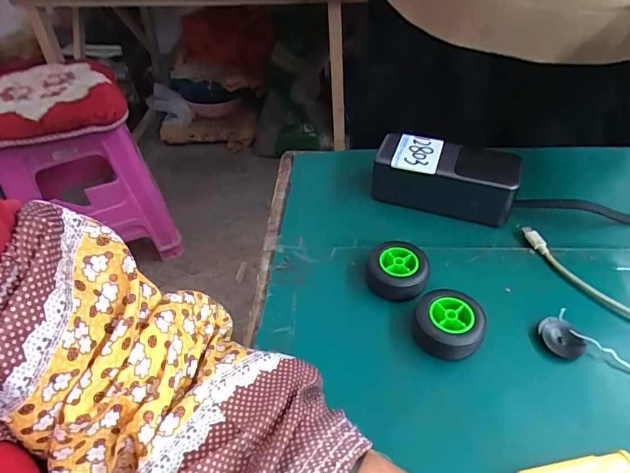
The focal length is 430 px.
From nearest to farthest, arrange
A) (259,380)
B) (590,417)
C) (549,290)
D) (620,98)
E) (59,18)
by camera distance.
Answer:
(259,380), (590,417), (549,290), (620,98), (59,18)

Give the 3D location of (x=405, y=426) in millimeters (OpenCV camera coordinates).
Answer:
(58, 122, 278)

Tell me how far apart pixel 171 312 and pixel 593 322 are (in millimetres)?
296

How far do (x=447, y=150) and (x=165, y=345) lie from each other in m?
0.308

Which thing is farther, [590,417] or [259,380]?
[590,417]

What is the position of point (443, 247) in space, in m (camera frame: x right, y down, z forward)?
(0.114, 0.010, 0.381)

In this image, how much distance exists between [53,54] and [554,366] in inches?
54.63

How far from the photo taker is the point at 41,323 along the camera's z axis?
169 millimetres

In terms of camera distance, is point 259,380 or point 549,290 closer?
point 259,380

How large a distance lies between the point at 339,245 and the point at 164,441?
230 millimetres

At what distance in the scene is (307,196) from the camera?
0.441m

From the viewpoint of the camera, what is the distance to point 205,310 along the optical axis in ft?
0.822

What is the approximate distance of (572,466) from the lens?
24.0cm

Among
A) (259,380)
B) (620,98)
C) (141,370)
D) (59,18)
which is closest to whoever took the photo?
(141,370)

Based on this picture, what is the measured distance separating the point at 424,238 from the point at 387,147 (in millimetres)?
95

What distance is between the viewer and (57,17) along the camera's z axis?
1.336 meters

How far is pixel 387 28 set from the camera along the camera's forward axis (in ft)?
1.787

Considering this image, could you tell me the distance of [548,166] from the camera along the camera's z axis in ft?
1.491

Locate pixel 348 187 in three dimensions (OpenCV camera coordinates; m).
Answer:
(0.035, -0.051, 0.451)

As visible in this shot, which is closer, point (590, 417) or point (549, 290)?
point (590, 417)

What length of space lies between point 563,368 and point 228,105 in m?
1.282

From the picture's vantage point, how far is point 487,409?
0.283 m

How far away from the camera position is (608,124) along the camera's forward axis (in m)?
0.476
